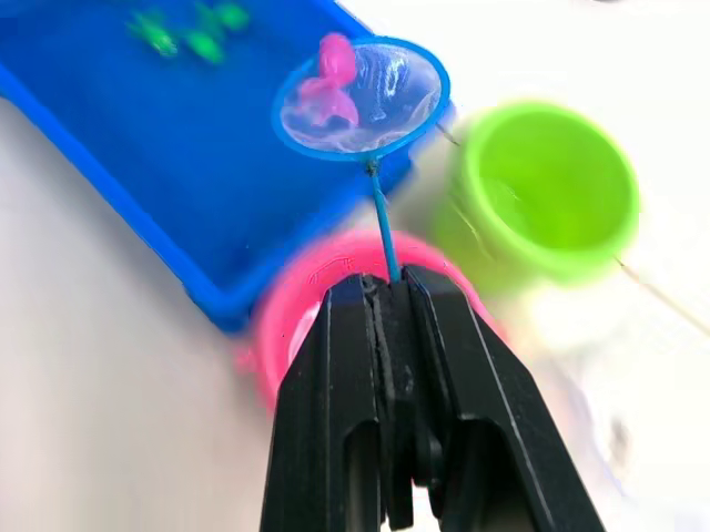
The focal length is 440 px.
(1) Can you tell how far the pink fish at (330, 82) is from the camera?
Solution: 0.191 meters
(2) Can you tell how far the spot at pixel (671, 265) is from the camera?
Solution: 0.338 meters
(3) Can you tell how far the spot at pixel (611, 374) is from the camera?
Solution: 0.298 meters
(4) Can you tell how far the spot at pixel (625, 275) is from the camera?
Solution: 0.329 meters
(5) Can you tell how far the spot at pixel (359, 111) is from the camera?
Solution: 0.184 meters
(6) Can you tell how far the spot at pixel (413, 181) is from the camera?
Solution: 0.323 meters
